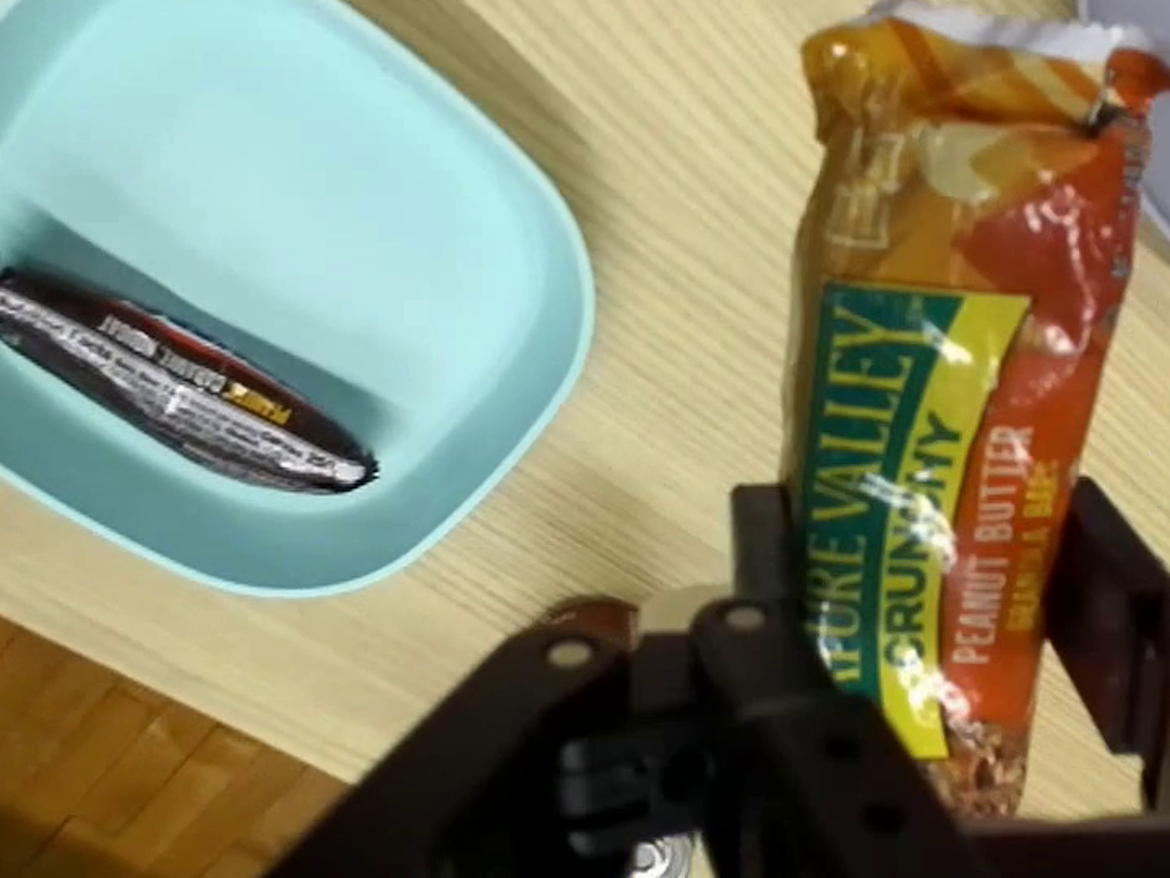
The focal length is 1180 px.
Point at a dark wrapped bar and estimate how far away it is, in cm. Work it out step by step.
Pixel: (169, 387)
Edges: (140, 429), (197, 335)
Size in pixels = √((197 − 140)² + (429 − 335)²) = 110 px
True size ≈ 3.3 cm
Distance from the camera = focal length × true size / size in pixels = 1180 × 3.3 / 110 = 35.4 cm
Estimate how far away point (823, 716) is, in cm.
10.0
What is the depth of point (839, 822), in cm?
8.5
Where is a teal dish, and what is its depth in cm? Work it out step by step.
Pixel: (266, 166)
Edges: (59, 511), (392, 39)
Size in pixels = √((392 − 59)² + (511 − 39)²) = 578 px
True size ≈ 18.1 cm
Distance from the camera = focal length × true size / size in pixels = 1180 × 18.1 / 578 = 37.0 cm
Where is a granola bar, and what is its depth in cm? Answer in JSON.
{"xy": [948, 348], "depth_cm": 13.7}
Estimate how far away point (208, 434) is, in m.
0.362
